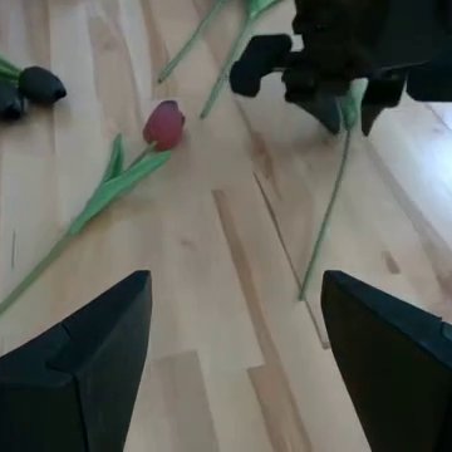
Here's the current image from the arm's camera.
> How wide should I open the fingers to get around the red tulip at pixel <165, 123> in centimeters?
About 3.2 cm.
